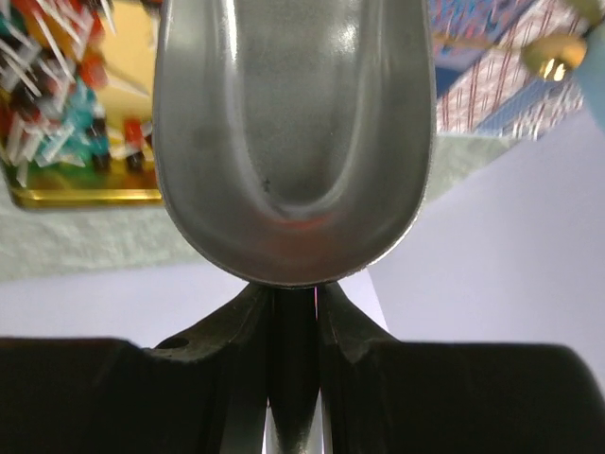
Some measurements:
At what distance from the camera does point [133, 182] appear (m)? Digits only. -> 0.288
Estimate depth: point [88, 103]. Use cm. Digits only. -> 23.1
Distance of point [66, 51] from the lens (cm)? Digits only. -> 19.4
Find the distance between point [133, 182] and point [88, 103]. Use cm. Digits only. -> 7.1
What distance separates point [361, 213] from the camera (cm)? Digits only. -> 12.0
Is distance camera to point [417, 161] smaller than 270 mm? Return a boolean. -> True
